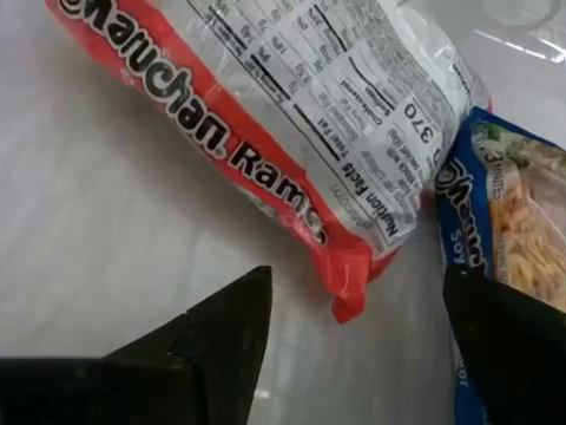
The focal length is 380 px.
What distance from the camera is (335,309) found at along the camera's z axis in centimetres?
10.1

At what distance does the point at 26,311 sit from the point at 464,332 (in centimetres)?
10.4

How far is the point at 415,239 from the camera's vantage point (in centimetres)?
13.1

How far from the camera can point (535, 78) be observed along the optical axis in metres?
0.196

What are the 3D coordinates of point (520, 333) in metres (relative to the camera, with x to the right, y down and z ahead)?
(0.045, 0.023, 0.067)

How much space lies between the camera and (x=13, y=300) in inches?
3.75

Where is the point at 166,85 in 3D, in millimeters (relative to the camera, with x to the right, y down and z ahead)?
(-27, -30, 93)

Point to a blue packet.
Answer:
(554,236)

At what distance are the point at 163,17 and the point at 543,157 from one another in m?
0.116

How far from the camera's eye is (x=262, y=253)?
0.115m

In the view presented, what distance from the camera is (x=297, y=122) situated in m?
0.090

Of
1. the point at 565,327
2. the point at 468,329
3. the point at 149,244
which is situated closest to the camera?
the point at 565,327

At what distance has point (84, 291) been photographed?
0.327ft

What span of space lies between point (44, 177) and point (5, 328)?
3.9 centimetres

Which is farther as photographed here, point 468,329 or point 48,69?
point 48,69

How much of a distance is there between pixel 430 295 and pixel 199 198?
0.267 feet

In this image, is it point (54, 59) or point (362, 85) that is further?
point (54, 59)

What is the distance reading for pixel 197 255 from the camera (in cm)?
11.0
